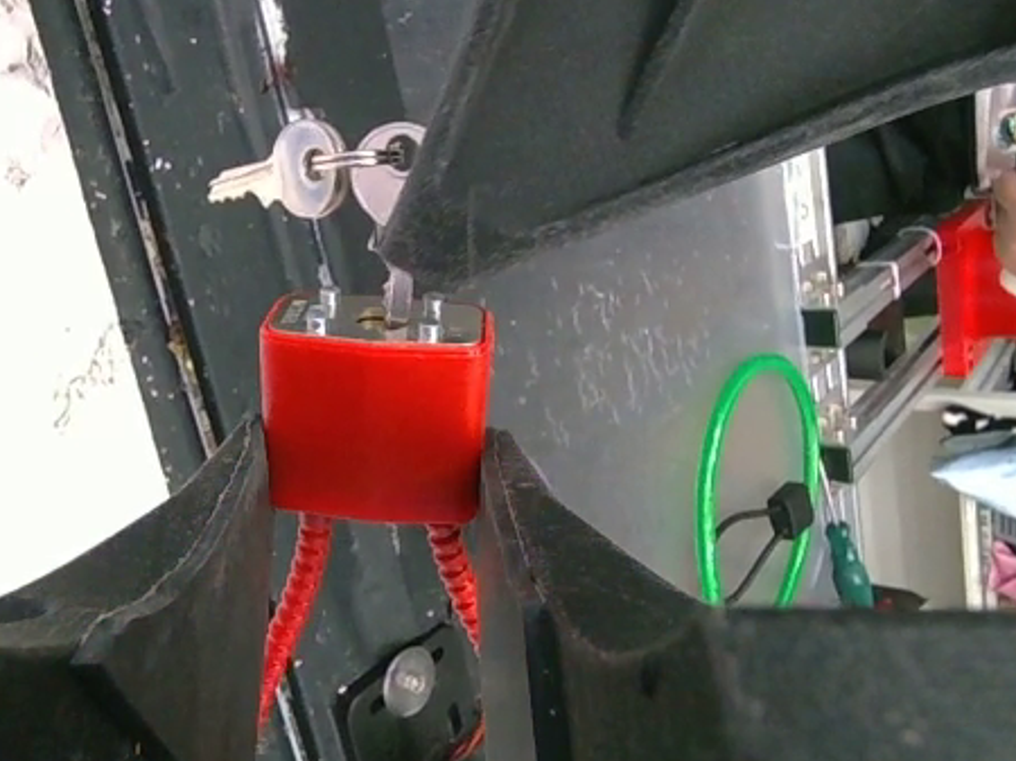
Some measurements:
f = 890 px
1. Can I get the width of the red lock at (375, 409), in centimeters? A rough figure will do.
roughly 3 centimetres
